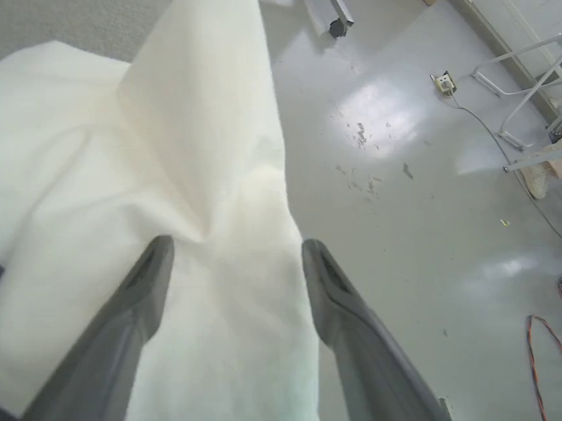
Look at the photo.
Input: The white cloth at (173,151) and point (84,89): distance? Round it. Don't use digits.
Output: five centimetres
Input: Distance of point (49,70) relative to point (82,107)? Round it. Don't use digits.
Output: three centimetres
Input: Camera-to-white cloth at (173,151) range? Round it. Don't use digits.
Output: twelve centimetres
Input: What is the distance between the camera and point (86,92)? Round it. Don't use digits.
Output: twelve centimetres
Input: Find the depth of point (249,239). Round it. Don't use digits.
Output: twelve centimetres
